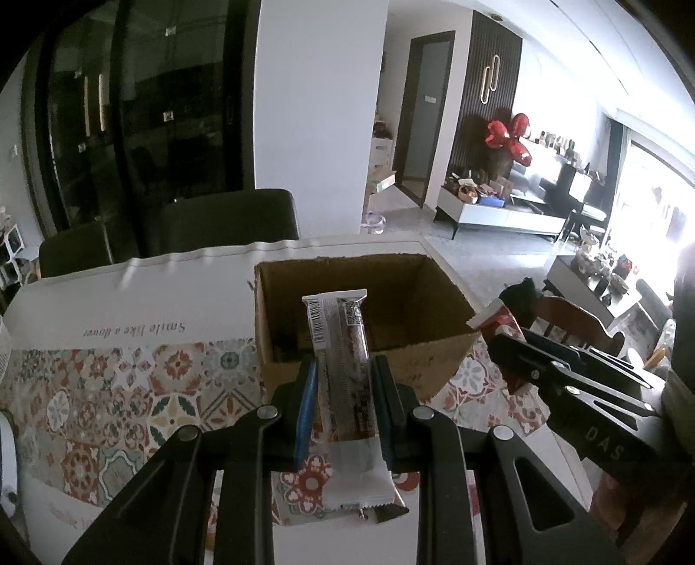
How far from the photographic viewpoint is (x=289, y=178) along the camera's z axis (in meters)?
1.23

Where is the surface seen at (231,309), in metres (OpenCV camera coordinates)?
(-0.201, 0.025, 0.447)

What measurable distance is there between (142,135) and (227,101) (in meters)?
0.50

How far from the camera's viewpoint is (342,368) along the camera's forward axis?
11.5 cm

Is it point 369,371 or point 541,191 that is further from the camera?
point 541,191

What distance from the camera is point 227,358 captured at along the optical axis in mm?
372

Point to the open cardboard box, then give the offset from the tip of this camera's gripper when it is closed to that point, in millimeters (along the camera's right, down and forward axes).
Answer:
(434, 356), offset (91, 26, 125)

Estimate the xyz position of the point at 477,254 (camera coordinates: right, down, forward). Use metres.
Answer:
(1.176, -0.362, 2.143)

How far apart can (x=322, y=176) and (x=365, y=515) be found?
1361 mm

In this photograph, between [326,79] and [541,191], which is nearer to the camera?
[326,79]

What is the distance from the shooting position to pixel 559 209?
248.1cm

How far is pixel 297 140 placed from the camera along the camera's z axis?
1110mm

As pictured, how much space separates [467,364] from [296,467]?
0.41 metres

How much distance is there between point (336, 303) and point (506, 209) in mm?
2683

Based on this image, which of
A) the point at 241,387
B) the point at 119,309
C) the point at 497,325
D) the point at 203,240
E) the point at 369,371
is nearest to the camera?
the point at 369,371

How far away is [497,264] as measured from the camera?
6.782ft

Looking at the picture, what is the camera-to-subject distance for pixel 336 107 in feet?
3.40

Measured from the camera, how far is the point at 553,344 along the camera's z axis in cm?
13.2

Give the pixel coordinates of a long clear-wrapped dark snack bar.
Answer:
(345, 383)
